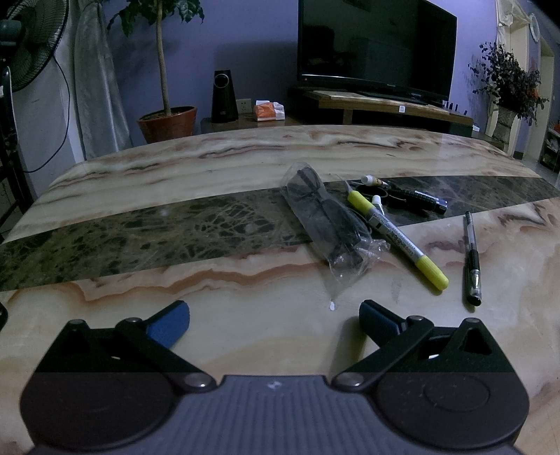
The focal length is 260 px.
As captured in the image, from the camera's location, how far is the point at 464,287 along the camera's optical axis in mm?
166

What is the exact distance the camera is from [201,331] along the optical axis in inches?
5.75

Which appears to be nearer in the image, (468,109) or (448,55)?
(448,55)

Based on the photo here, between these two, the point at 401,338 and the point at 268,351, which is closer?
the point at 401,338

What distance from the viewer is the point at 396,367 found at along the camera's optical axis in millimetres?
62

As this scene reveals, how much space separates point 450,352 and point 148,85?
1478mm

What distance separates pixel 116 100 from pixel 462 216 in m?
1.194

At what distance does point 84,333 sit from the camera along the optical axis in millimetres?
72

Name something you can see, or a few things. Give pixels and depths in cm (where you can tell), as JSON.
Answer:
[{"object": "black pen", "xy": [470, 258], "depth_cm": 18.1}, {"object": "potted plant", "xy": [167, 122], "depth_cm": 83.2}, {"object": "TV", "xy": [375, 45], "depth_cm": 94.8}, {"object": "marble table", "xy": [245, 336], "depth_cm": 14.5}, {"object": "fan", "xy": [24, 45]}, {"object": "yellow marker", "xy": [399, 242], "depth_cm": 19.7}]

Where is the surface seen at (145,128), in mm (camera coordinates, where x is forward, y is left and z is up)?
(843, 498, 432)

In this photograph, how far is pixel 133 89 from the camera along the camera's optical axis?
3.389 ft

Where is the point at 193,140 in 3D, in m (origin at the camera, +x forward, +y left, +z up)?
(0.454, 0.155, 0.193)

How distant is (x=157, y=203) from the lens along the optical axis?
0.267 metres

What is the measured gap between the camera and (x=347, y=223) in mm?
191

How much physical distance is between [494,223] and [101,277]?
42.5 cm

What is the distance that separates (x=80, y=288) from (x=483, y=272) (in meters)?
0.347

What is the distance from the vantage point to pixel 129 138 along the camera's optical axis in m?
0.951

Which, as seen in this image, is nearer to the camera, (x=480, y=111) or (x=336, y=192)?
(x=336, y=192)
